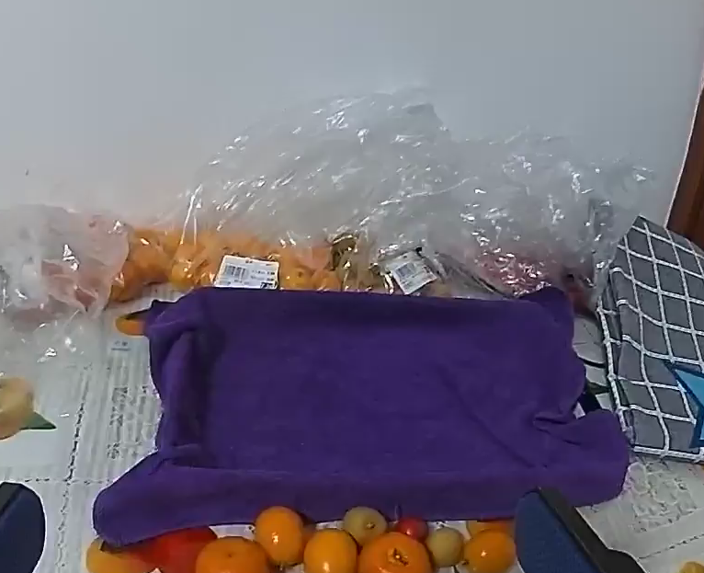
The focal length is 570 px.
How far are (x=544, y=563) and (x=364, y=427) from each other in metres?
0.33

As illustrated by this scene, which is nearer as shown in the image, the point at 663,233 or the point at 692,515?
the point at 692,515

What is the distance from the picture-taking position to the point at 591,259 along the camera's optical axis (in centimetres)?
54.1

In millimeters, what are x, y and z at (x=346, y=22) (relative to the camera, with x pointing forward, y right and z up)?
(551, 1, 277)

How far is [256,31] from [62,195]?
27.7 cm

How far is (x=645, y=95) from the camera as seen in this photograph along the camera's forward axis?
66.7 cm

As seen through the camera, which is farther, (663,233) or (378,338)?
(663,233)

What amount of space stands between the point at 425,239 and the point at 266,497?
0.32m

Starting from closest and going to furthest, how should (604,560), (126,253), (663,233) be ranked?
(604,560) → (126,253) → (663,233)

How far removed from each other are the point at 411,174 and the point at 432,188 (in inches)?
1.04

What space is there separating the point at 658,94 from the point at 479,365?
19.41 inches

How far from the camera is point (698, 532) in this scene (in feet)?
1.17

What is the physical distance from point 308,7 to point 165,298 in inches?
13.02

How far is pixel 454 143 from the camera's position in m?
0.57

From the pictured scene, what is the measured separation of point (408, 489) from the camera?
1.107 feet

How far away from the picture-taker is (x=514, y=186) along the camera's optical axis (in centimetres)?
55.0

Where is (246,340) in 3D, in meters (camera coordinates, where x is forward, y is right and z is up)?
(0.481, -0.090, -0.047)

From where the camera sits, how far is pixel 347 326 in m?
0.51

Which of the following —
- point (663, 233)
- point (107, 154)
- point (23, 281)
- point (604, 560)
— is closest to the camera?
point (604, 560)

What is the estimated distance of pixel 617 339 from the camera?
0.51 metres

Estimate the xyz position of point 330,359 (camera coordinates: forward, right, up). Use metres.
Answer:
(0.478, -0.018, -0.062)

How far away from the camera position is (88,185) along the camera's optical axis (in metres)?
0.57

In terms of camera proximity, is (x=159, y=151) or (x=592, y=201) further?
(x=159, y=151)
